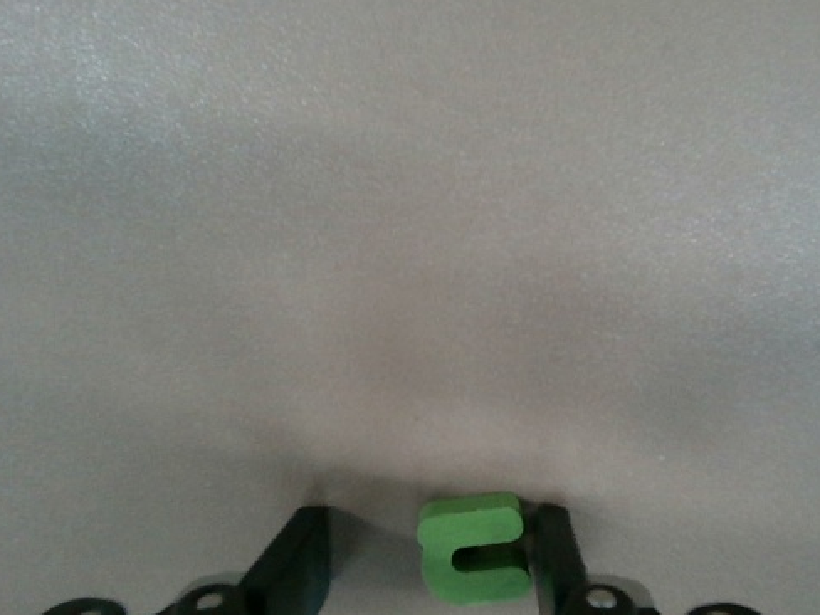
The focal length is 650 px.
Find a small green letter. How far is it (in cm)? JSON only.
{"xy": [471, 563], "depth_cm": 14.7}
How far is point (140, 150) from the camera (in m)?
0.14
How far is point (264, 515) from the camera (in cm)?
15.1
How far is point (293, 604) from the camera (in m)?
0.13
